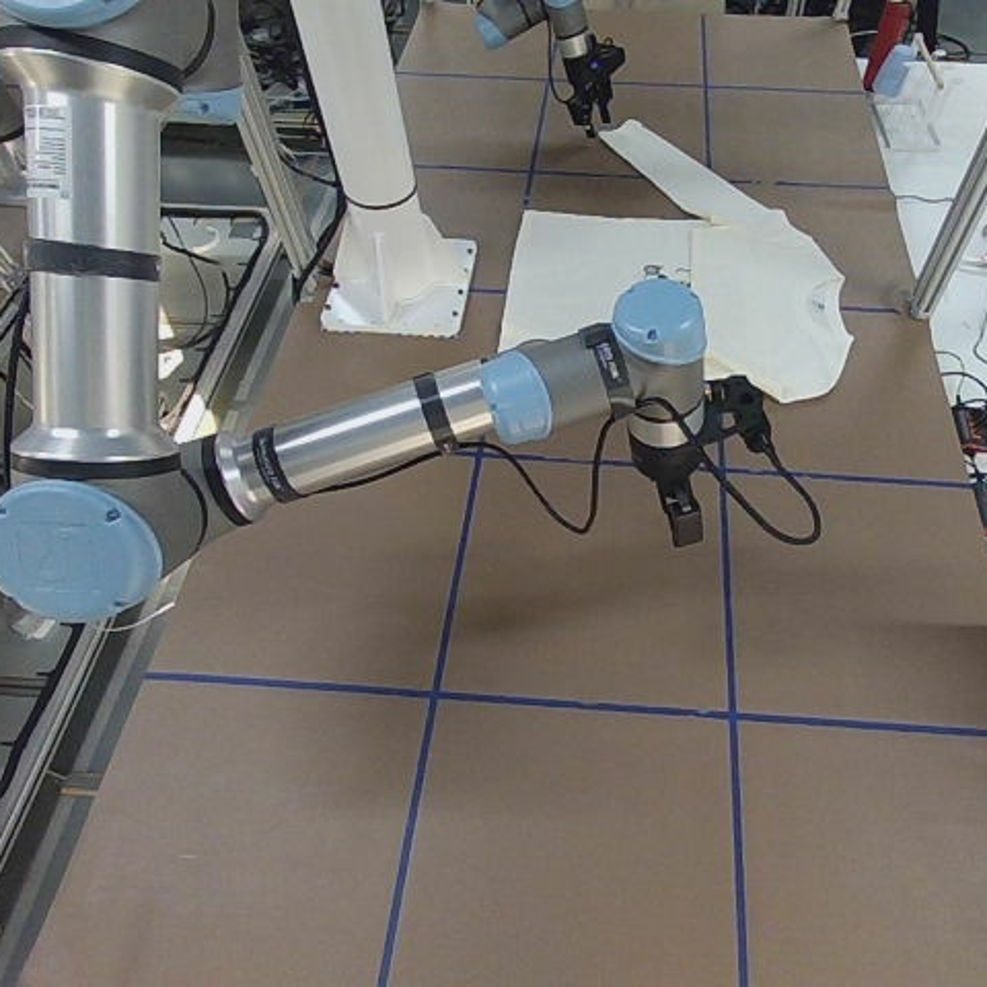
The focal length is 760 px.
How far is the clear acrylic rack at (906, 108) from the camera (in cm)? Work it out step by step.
Physical span ≈ 21.5 cm
Endpoints: (906, 64), (906, 153)
Span in pixels = 153 − 64 = 89 px
Depth = focal length × physical span / span in pixels = 760 × 21.5 / 89 = 183.6 cm
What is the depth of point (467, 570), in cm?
112.8
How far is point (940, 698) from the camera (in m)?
1.021
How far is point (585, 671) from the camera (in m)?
1.038
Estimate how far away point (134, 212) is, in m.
0.561
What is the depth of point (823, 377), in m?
1.343
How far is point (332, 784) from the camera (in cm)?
95.5
